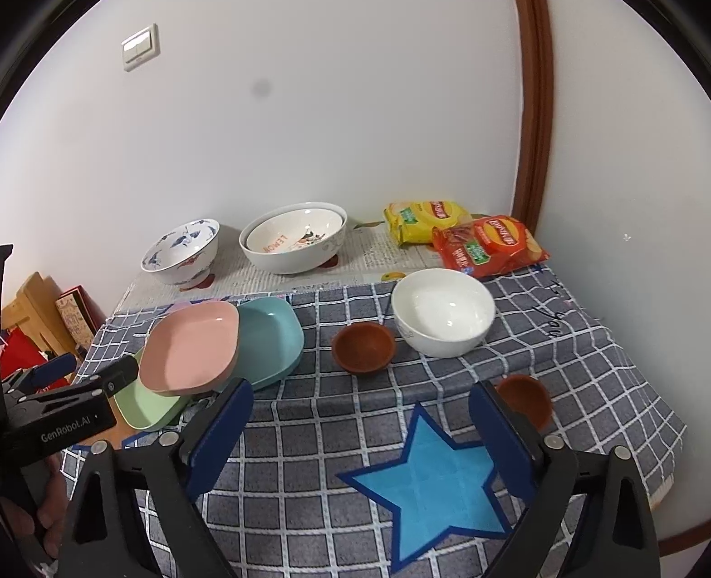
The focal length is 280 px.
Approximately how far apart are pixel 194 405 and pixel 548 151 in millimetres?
806

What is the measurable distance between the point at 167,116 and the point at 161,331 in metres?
0.438

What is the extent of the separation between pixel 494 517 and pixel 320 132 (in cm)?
63.6

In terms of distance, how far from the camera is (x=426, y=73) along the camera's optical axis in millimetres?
426

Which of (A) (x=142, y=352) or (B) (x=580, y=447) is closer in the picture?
(B) (x=580, y=447)

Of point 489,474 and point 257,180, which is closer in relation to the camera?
point 489,474

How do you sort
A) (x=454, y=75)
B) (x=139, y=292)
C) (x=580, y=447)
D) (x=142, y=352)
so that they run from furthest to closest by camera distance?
(x=139, y=292) > (x=454, y=75) > (x=142, y=352) > (x=580, y=447)

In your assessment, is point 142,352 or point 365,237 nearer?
point 142,352

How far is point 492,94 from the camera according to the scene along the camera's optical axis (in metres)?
0.450

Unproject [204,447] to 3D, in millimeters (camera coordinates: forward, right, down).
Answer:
(65, -46, 47)

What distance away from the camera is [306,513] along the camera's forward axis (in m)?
0.192

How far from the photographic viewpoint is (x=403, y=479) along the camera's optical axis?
21.4 cm

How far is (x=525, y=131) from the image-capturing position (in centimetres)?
48.7

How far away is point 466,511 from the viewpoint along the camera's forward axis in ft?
0.586

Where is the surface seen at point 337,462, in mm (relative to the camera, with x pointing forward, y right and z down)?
(234, -18, 168)

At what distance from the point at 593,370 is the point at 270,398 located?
1.354 feet

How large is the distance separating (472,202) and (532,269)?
25.5cm

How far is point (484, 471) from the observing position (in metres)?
0.205

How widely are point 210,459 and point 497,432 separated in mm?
95

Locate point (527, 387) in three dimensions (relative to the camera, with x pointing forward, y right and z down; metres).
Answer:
(0.249, 0.186, 0.104)

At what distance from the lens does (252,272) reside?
0.501 metres

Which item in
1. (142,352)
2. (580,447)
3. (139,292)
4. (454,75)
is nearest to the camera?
(580,447)

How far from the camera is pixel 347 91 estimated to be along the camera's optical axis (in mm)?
442
